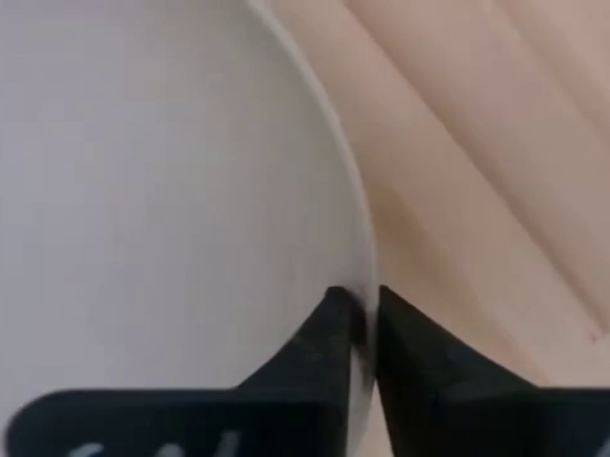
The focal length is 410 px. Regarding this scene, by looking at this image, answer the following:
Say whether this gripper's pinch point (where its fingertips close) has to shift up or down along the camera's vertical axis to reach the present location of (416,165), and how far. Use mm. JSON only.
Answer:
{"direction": "up", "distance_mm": 37}

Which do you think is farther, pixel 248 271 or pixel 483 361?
pixel 248 271

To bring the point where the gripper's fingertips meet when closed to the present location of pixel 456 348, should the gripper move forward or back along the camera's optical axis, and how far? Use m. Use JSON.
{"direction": "back", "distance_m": 0.039}

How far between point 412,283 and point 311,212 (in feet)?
0.115

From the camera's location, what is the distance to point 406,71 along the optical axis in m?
0.109

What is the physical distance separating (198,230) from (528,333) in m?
0.100

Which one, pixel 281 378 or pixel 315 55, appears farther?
pixel 315 55

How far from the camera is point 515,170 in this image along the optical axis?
11.0cm

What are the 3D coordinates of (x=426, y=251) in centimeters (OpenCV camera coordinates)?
(3.4, 0.7, 11.5)

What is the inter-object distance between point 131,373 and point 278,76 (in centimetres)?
10.2

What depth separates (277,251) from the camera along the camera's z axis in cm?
12.1

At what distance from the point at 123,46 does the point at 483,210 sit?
11.0 centimetres

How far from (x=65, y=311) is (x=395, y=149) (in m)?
0.114

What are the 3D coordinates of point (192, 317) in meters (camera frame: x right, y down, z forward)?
(-0.034, 0.027, 0.128)

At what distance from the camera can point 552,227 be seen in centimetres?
11.0

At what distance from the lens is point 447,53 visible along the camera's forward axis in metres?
0.108

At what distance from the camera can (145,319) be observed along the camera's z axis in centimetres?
13.1

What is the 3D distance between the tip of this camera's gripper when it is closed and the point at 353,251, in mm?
14

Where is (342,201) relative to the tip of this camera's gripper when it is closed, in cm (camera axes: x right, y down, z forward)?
(-0.6, -2.7, 0.6)

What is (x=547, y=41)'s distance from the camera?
10.4cm

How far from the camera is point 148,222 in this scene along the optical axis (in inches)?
4.99

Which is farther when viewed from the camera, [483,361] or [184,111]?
[184,111]

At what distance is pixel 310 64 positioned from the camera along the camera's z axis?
0.369 feet

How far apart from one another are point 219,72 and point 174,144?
0.024 meters

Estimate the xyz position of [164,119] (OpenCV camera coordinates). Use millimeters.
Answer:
(-40, -31, 121)
